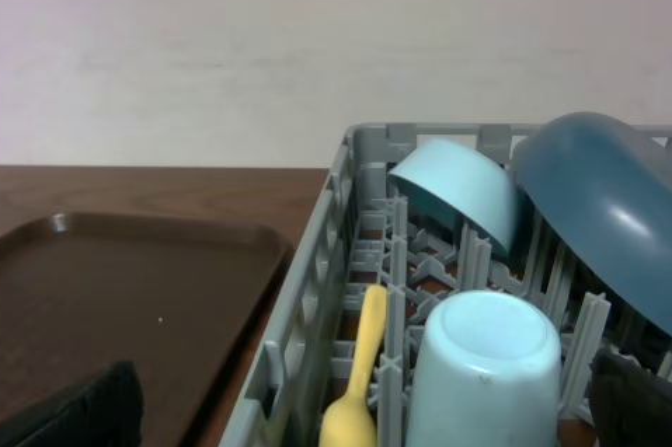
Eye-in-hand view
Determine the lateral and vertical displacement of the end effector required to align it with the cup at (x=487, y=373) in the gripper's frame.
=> right: 0.051 m and down: 0.053 m
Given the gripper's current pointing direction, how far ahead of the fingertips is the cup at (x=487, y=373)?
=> 0.066 m
